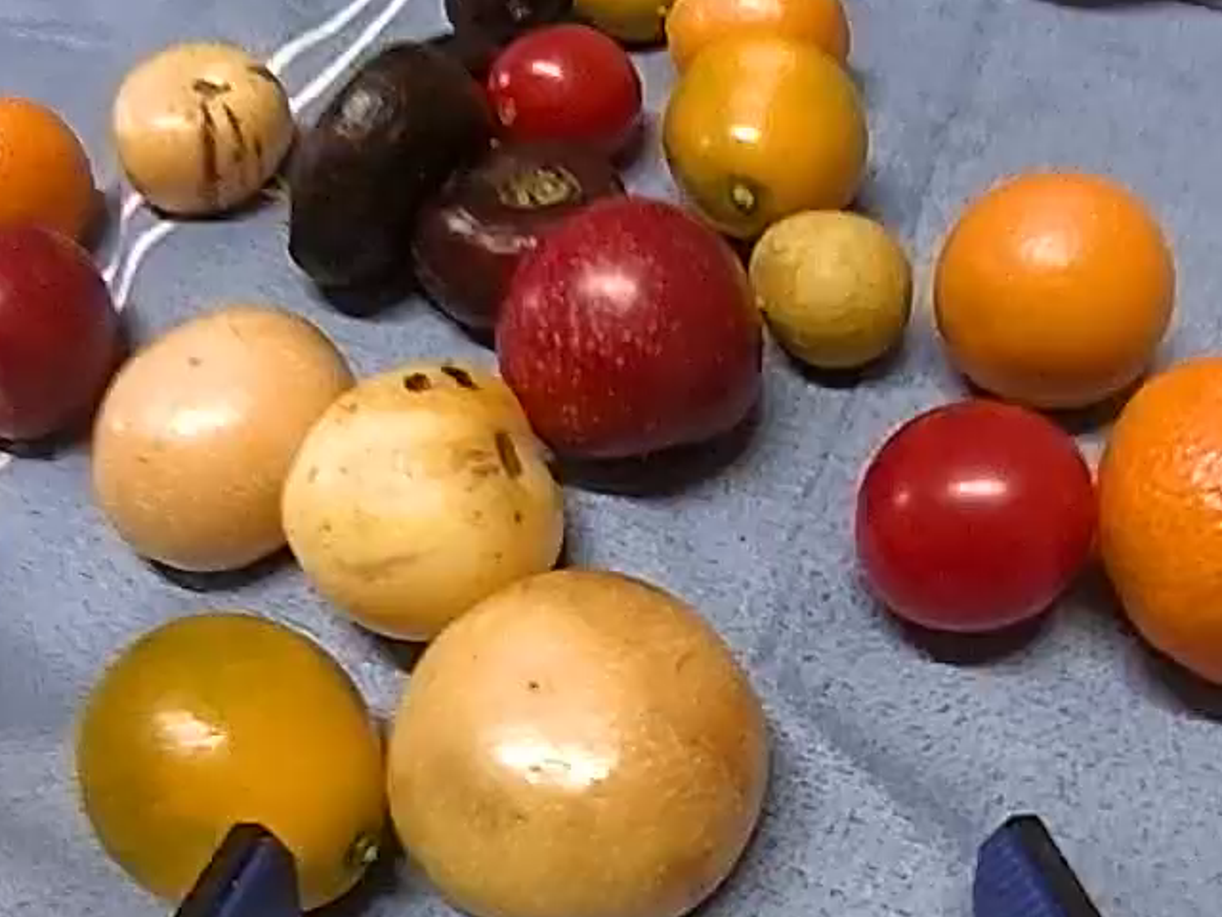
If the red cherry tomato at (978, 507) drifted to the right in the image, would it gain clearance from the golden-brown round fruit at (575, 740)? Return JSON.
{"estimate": "yes"}
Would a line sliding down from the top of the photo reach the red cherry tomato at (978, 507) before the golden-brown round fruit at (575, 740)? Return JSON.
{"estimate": "yes"}
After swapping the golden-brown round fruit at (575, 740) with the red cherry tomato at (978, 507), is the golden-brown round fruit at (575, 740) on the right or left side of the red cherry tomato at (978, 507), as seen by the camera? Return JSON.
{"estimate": "right"}
